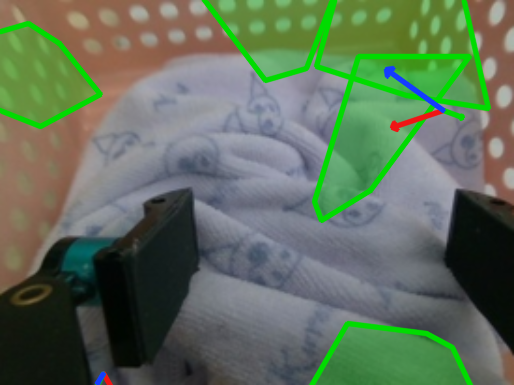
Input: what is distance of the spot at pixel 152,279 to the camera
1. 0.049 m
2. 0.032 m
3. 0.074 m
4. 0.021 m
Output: 3. 0.074 m
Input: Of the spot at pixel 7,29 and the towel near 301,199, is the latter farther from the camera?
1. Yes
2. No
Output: 2. No
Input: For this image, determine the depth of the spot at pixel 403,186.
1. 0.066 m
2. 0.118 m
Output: 2. 0.118 m
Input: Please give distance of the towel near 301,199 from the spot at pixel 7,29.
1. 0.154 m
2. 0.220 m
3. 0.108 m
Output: 1. 0.154 m
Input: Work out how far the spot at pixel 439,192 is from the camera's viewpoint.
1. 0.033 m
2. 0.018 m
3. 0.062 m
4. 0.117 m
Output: 4. 0.117 m
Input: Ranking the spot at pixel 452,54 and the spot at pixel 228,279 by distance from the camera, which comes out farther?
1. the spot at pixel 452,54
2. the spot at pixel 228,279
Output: 1. the spot at pixel 452,54
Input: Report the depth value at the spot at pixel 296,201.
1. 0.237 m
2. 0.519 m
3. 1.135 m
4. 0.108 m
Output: 4. 0.108 m
